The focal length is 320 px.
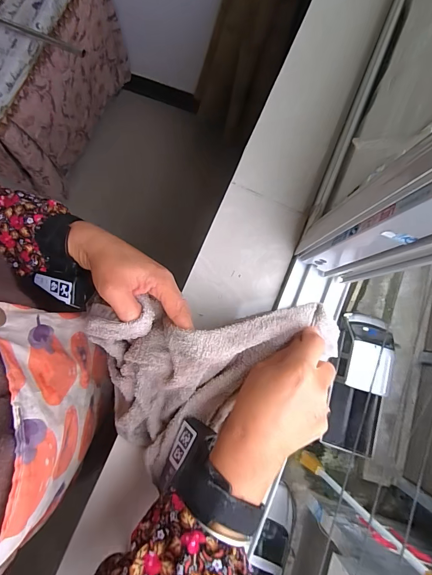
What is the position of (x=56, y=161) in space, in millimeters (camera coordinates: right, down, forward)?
(-632, -501, 1176)

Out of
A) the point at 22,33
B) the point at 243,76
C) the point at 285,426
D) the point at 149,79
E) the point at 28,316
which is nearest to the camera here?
the point at 28,316

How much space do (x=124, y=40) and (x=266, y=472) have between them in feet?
5.316

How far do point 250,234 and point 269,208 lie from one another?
0.042m

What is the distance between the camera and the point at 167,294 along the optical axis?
0.293 m

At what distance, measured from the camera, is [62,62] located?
97.5cm

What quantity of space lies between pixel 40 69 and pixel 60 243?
93.2 centimetres

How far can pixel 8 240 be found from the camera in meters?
0.314

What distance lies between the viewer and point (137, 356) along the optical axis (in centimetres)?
29.9

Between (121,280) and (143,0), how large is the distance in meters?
1.236

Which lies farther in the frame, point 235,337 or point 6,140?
point 6,140

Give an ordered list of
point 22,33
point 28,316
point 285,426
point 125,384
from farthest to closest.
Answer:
point 22,33 → point 125,384 → point 285,426 → point 28,316

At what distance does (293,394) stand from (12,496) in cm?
22.1

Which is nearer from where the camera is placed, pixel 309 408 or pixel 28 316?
pixel 28 316

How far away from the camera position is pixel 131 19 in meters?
1.154

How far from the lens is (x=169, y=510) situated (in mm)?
269

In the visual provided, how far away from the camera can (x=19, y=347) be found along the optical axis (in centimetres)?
23.5

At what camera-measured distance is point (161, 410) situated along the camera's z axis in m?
0.351

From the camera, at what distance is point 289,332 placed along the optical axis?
1.197 ft

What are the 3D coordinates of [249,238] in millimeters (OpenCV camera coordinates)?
(38, -61, 398)

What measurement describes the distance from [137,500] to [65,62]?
1244 millimetres

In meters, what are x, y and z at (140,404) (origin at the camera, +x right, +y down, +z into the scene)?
(-0.078, 0.117, 0.328)

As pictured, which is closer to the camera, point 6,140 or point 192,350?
point 192,350
